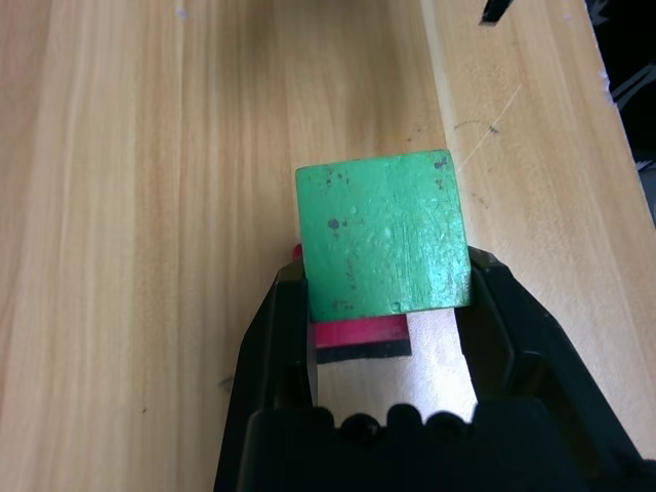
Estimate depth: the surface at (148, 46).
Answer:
23.6 centimeters
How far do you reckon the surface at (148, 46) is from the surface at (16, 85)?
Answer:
7.8 centimeters
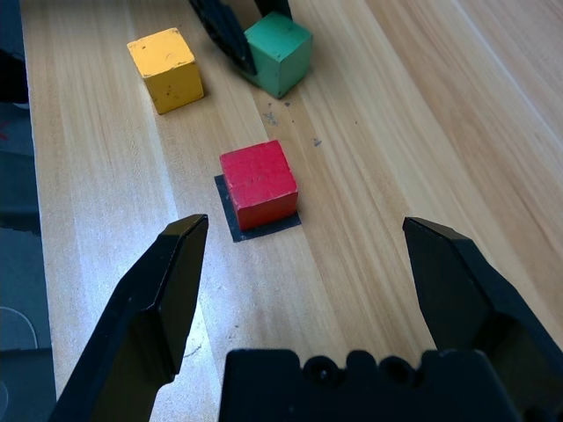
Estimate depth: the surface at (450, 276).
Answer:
9.7 centimeters
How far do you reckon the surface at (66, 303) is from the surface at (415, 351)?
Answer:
22.3 centimeters
